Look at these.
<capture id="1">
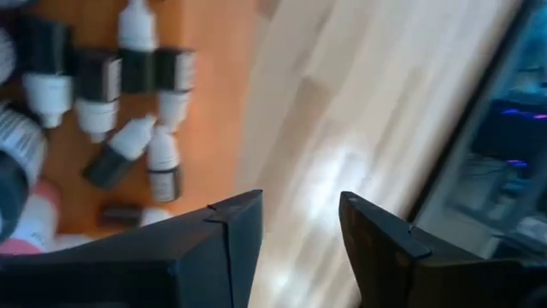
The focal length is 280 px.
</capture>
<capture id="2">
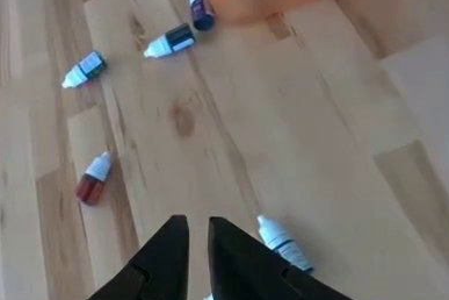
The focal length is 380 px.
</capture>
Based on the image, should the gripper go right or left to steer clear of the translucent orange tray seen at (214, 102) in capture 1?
right

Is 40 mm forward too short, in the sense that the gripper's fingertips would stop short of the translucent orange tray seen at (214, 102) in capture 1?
yes

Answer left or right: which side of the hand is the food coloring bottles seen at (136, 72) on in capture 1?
left

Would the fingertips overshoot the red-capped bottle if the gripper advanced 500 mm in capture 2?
yes

